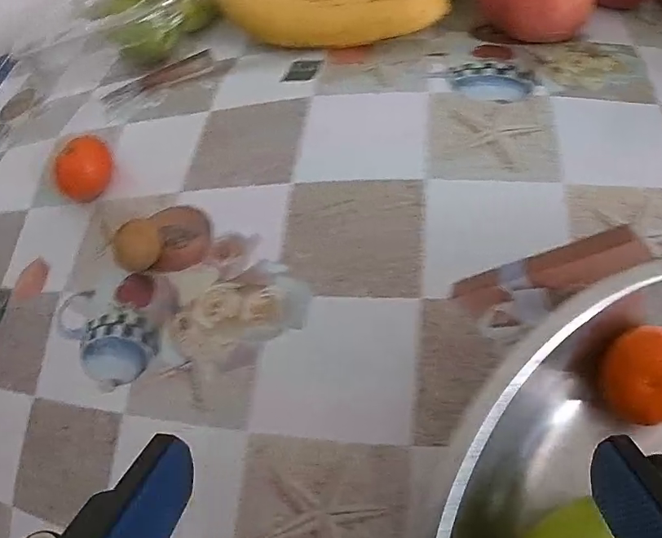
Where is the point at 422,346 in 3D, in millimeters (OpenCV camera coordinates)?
(36, 31, 195)

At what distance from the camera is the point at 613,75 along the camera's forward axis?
243 mm

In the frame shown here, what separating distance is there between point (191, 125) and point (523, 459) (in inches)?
10.18

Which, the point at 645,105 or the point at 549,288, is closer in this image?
the point at 549,288

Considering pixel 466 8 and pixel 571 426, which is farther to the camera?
pixel 466 8

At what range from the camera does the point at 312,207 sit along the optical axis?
0.240 meters

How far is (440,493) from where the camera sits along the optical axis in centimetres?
13.8

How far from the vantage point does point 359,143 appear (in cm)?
25.3

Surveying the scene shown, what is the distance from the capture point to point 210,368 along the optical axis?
21.3cm

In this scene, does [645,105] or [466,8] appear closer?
[645,105]

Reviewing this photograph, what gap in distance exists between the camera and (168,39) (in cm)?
33.1

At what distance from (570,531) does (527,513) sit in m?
0.030

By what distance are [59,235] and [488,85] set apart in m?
0.269

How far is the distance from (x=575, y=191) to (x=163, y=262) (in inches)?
8.11

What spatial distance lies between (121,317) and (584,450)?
220 mm

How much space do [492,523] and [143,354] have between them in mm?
170

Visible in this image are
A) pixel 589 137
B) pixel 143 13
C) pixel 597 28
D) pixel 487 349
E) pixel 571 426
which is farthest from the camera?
pixel 143 13

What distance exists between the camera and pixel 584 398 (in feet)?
0.535

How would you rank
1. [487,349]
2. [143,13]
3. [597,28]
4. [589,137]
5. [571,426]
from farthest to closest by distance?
[143,13], [597,28], [589,137], [487,349], [571,426]

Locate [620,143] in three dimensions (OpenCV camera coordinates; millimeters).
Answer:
(145, -66, 219)

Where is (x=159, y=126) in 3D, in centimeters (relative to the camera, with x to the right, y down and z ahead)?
(-11.2, -9.2, 30.2)

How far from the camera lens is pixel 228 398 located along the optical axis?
205mm

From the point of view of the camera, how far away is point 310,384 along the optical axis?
19.9cm
